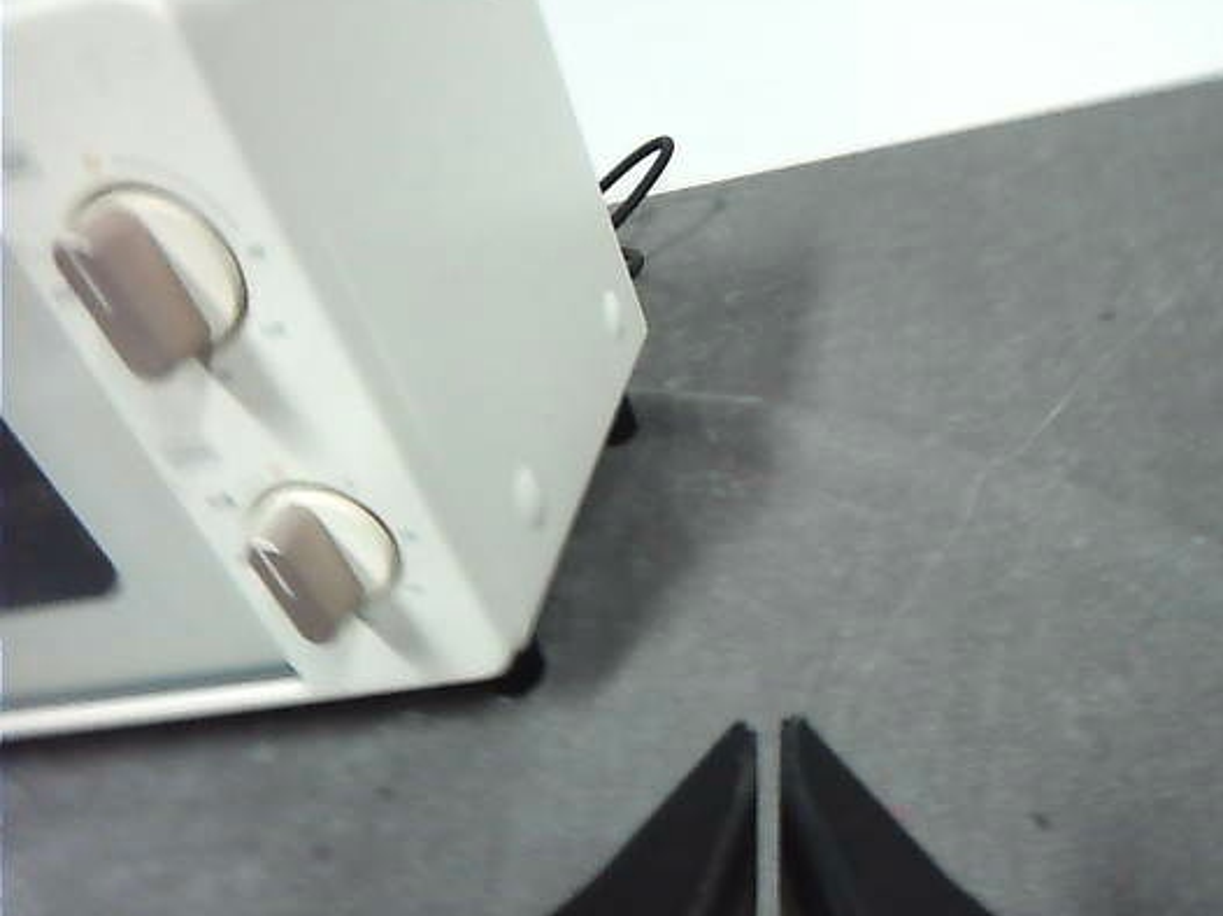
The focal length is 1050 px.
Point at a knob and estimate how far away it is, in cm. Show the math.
Pixel: (142, 261)
Endpoints: (93, 314), (214, 232)
Size in the image = √((214 - 93)² + (314 - 232)²) = 146 px
Real size ≈ 2.8 cm
Depth = focal length × real size / size in the image = 1050 × 2.8 / 146 = 20.1 cm
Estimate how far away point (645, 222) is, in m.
0.66
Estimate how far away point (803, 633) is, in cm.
31.2
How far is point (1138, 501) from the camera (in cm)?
32.5
